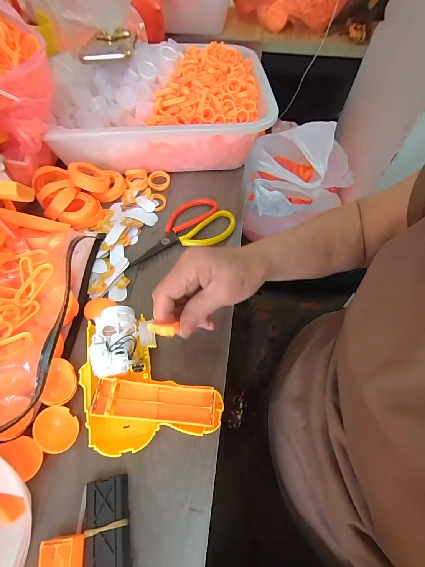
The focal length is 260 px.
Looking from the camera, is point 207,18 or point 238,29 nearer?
point 207,18

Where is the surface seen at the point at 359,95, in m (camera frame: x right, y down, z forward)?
(0.381, -0.485, 0.726)

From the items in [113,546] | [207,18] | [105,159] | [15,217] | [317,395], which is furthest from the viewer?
[207,18]

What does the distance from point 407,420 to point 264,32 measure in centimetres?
100.9

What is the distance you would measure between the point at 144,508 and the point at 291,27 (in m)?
1.108

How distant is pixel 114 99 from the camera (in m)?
0.445

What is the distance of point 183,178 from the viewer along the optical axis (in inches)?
18.27

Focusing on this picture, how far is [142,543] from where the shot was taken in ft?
0.662

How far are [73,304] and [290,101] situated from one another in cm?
90.3

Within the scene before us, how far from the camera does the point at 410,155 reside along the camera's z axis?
51.0 cm

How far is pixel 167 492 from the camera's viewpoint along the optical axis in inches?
8.67

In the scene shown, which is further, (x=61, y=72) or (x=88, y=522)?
(x=61, y=72)

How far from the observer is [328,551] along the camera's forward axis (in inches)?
9.83

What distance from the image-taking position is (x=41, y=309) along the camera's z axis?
278 millimetres

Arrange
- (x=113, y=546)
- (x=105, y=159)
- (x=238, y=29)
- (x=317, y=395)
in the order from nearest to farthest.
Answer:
(x=113, y=546), (x=317, y=395), (x=105, y=159), (x=238, y=29)

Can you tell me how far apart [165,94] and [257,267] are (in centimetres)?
37.2

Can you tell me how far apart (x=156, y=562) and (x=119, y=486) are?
0.208ft

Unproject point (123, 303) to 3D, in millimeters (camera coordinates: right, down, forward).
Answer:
(-113, 26, 327)

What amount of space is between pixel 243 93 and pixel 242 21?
0.622 metres

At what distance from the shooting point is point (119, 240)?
14.55 inches

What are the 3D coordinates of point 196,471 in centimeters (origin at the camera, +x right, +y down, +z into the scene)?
(-1.5, 17.4, 22.9)

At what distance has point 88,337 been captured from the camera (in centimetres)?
26.7

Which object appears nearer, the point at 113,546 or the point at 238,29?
the point at 113,546
